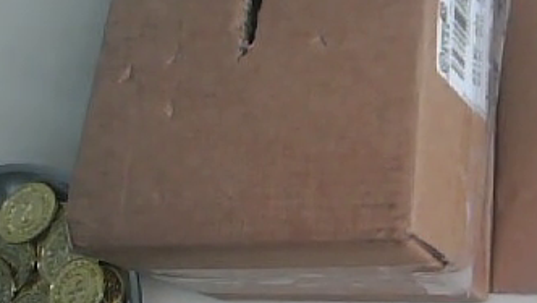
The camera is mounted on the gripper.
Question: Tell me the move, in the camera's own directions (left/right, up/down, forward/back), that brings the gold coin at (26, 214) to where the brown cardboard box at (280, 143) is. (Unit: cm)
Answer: 15.0 centimetres to the right; 3.1 centimetres up; 15.3 centimetres back

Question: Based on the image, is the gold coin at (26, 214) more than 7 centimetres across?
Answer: No

